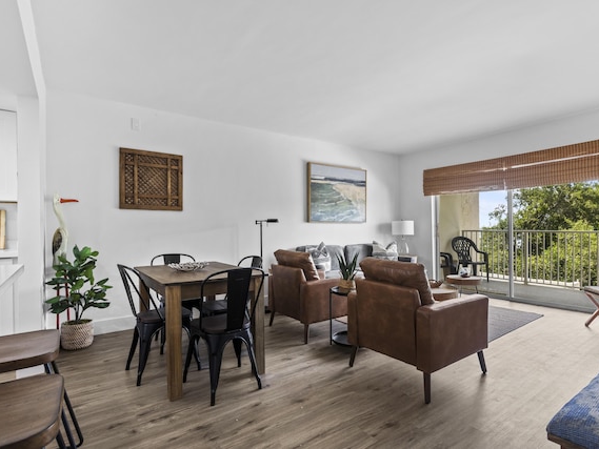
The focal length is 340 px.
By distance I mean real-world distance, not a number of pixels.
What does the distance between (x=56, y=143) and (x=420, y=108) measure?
4109 mm

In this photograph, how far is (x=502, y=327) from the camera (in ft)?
12.5

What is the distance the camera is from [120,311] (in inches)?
155

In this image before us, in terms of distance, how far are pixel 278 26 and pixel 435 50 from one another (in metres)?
1.29

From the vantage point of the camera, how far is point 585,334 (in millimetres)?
3487

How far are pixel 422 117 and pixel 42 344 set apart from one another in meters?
4.45

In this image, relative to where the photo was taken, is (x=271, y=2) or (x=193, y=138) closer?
(x=271, y=2)

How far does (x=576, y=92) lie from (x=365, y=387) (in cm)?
381

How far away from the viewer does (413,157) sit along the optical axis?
21.5 ft

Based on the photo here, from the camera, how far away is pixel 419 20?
2.33 metres

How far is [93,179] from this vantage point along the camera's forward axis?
3.81 meters

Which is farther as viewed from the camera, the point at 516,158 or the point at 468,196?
the point at 468,196

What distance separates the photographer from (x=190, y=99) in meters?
3.83

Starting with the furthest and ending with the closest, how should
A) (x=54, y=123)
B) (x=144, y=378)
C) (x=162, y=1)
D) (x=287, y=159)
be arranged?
(x=287, y=159) > (x=54, y=123) > (x=144, y=378) > (x=162, y=1)

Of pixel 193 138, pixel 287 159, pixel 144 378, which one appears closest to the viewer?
pixel 144 378

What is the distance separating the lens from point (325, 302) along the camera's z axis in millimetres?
3510

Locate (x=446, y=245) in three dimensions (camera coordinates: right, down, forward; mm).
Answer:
(2833, 403, 6402)

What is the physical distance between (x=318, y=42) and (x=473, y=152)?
3.99m

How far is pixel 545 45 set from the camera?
8.68ft

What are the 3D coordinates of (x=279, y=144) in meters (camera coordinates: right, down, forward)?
(-0.30, -1.23, 5.20)

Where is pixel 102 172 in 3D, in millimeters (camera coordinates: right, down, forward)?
(-2216, -582, 3867)

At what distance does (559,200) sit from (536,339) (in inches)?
122

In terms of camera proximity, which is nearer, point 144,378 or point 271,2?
point 271,2
